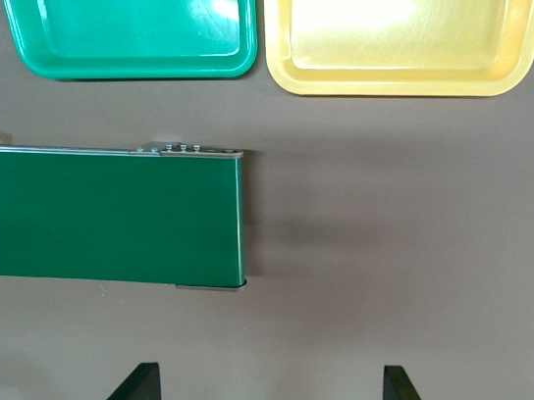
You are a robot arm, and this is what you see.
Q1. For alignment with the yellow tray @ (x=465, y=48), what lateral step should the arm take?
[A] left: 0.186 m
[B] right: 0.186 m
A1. [B]

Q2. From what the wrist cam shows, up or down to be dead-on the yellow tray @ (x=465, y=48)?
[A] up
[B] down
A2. [A]

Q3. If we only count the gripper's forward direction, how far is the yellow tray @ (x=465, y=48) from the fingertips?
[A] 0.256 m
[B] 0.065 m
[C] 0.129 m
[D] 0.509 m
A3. [A]

